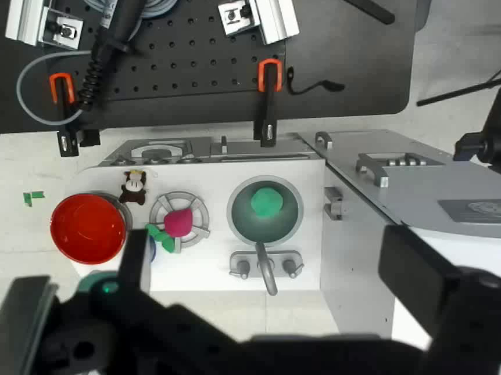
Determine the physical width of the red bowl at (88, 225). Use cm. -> 15.7 centimeters
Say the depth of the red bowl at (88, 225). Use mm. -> 939 millimeters
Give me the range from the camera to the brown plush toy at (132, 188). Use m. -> 0.897 meters
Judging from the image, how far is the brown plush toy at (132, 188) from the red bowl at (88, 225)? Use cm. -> 13.7 centimeters
